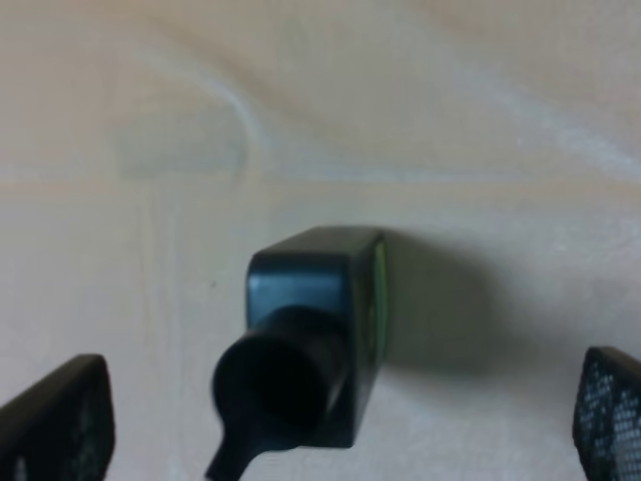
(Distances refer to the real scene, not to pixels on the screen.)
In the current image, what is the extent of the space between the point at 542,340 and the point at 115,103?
0.749ft

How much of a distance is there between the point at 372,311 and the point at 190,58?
0.494 feet

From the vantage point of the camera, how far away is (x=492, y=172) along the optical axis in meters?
0.268

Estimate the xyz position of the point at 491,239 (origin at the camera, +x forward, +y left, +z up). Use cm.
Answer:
(27.1, -7.5, 0.1)

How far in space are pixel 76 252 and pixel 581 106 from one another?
0.248 m

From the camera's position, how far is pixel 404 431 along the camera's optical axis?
29.2 centimetres

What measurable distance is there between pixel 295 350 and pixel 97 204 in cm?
19.1

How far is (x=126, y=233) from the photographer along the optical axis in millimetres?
307

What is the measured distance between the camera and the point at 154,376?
31.5cm

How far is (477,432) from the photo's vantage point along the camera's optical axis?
0.934 ft

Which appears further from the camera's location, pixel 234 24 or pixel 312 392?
pixel 234 24

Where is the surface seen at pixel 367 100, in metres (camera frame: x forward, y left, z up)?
(0.274, -0.020, 0.063)

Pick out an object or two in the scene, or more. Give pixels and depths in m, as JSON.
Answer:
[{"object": "bottle", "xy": [311, 342], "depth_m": 0.163}]

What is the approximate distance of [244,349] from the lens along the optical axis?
15.8 centimetres

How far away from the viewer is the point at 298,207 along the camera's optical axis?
0.287 m

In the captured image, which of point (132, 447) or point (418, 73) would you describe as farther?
point (132, 447)

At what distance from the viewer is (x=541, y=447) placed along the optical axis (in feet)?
0.917

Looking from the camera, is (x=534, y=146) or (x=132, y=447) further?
(x=132, y=447)
